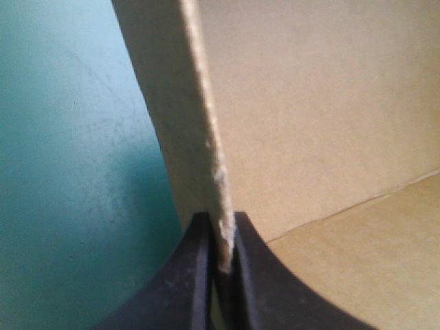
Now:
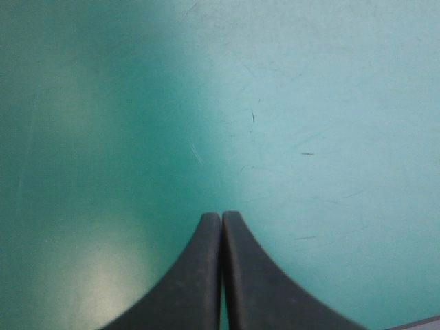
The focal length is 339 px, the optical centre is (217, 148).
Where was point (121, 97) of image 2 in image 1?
out of view
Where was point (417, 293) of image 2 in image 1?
out of view
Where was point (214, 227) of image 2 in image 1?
on the gripper
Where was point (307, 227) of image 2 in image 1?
out of view
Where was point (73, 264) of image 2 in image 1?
out of view
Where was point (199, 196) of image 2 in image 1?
out of view
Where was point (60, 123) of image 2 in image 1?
out of view
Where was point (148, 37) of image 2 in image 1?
out of view
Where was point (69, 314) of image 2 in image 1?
out of view
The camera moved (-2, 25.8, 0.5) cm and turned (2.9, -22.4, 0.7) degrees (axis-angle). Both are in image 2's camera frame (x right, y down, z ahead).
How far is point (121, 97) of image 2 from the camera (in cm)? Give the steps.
Same point in image 1: out of view, so can't triangulate
Estimated depth ≈ 28.1 cm
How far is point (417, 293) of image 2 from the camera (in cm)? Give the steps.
Same point in image 1: out of view, so can't triangulate
Estimated depth ≈ 22.5 cm
